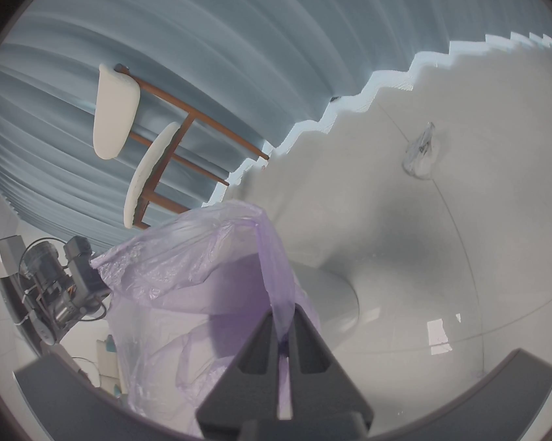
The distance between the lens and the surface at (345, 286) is 36 centimeters.
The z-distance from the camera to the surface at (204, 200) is 105 centimeters.
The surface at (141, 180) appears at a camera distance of 35 centimeters.
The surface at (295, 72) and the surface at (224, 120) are 35 centimeters apart.
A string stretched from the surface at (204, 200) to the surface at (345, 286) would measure 97 centimeters.
